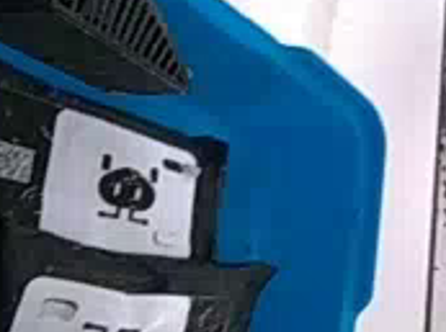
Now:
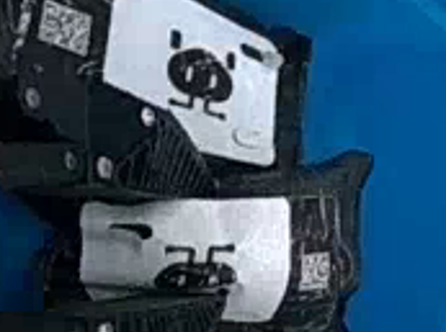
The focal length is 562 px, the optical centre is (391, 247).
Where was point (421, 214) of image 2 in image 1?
[318, 265]
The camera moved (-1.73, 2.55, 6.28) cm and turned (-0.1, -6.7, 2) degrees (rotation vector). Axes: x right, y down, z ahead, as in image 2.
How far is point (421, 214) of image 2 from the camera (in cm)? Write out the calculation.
Match in image 1: (318, 265)
Lens distortion: small
Corrected for the turn = (318, 265) rotated by (0.1, 6.7, -2) degrees = (385, 265)
Parallax in y = 265 - 214 = 51 px
Pixels from centre = 265 - 247 = 18 px
Depth = (focal length · move down - pixels from centre · move ahead) / parallax = (562 · 2.55 - 18 · 6.28) / 51 = (1433.1 - 113.04) / 51 = 1320.06 / 51 = 25.9 cm
